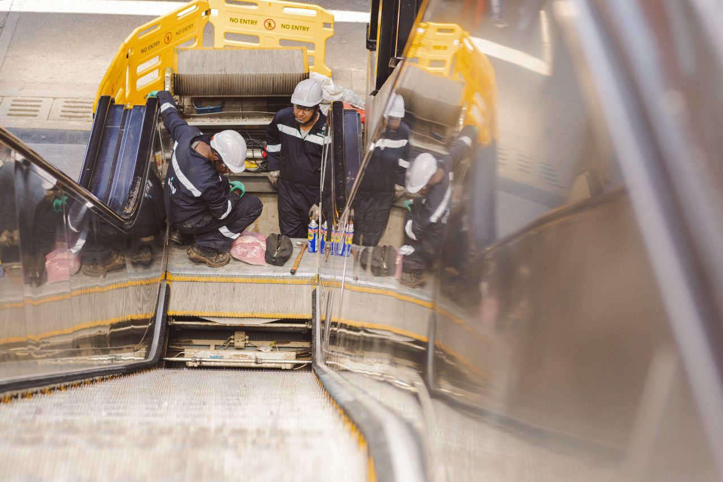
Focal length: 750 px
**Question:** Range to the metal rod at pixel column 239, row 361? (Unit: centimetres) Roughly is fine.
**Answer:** It's roughly 466 cm from the lens.

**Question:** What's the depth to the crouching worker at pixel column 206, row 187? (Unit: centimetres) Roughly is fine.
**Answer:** Around 460 cm.

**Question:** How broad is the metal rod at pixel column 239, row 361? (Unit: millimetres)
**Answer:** My estimate is 27 mm.

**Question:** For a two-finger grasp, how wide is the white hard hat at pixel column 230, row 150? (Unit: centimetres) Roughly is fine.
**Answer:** About 18 cm.

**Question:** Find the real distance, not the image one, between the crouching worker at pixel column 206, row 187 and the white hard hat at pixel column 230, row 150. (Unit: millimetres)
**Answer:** About 288 mm.

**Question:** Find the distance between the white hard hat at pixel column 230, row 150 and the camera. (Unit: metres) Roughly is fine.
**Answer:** That's 4.67 m.

